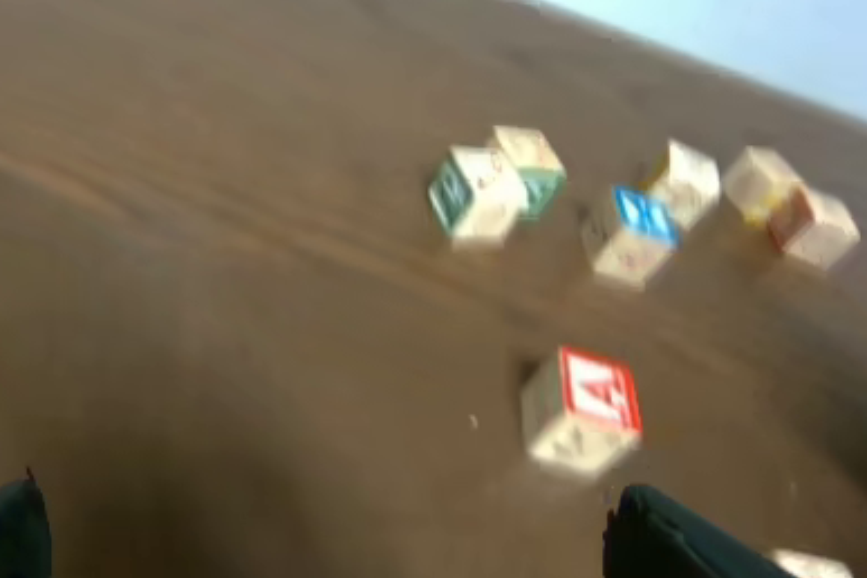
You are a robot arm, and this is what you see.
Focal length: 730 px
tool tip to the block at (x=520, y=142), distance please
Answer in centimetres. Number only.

28.9

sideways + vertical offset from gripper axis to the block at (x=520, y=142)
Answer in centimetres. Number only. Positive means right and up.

[9.2, -3.0]

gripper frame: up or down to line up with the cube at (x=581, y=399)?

down

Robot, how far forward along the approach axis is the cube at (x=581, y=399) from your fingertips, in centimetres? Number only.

13.4

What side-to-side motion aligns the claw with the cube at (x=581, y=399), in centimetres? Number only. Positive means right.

8.7

